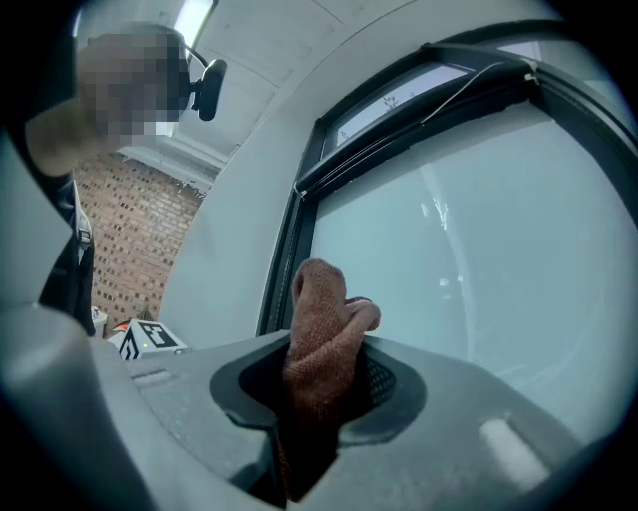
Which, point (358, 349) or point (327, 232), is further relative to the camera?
point (327, 232)

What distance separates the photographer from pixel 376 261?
0.322 metres

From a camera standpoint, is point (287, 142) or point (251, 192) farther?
point (287, 142)

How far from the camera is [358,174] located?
46.7 cm

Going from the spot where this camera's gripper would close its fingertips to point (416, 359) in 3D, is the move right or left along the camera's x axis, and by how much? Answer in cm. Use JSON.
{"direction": "right", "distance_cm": 5.1}

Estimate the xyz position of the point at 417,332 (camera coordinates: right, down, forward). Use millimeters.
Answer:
(160, 130, 207)

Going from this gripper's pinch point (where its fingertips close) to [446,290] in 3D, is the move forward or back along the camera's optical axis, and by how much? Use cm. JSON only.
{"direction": "forward", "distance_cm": 9.2}

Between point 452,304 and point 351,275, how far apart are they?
22.0cm

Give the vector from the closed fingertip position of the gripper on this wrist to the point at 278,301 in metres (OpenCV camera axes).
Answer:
(-0.113, 0.083, 0.306)

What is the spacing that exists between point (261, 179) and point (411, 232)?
0.577 metres

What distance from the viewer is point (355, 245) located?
15.24 inches

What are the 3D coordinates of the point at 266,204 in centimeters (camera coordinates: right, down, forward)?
(-21.0, -19.7, 55.3)

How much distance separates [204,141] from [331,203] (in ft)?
6.634

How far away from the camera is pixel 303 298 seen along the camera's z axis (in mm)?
84

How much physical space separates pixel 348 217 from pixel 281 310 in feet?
1.123

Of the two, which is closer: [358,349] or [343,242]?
[358,349]

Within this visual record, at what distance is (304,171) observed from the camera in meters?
0.701

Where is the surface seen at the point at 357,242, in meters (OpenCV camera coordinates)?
(0.097, -0.033, 0.386)

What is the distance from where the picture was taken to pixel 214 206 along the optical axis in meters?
0.416

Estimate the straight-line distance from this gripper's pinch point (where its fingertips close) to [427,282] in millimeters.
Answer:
227

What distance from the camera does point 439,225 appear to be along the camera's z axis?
240 mm

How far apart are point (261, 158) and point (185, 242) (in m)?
0.477

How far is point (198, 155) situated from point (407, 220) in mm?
2184

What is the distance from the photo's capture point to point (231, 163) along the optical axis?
1.572ft

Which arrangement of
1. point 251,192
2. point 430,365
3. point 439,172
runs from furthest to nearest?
point 251,192, point 439,172, point 430,365

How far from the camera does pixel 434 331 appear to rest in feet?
0.618

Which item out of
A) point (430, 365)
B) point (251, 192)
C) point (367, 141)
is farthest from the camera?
point (251, 192)
